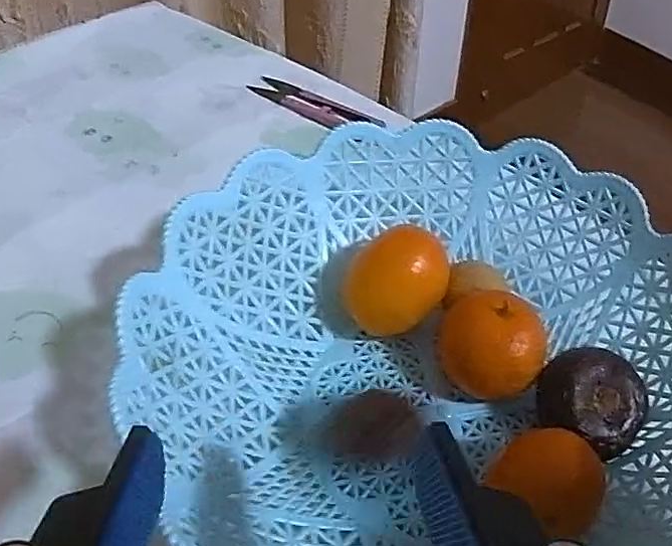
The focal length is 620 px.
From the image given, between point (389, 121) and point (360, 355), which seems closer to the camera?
point (360, 355)

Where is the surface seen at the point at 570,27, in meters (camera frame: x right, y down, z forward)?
(0.815, -0.837, 1.902)

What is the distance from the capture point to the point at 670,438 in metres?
0.190

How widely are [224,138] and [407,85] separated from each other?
0.759 metres

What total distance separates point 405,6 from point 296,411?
0.861 meters

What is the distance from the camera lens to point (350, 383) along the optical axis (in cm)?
22.4

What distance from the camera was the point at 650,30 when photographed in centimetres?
198.1

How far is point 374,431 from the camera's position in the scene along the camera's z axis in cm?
20.9

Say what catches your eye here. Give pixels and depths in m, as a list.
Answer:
- light blue lattice basket (648, 261): 0.227 m
- dark purple passion fruit (595, 402): 0.194 m

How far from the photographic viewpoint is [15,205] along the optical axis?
0.292m

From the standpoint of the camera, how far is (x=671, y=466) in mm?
181

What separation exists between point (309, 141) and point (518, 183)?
133mm

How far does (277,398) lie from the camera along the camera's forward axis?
0.700 feet

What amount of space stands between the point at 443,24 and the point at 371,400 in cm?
131.4

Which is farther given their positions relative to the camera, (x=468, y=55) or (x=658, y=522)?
(x=468, y=55)

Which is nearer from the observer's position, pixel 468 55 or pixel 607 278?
pixel 607 278

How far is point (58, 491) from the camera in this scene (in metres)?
0.188

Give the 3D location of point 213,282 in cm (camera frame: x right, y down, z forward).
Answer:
(-4.3, 0.3, 21.6)
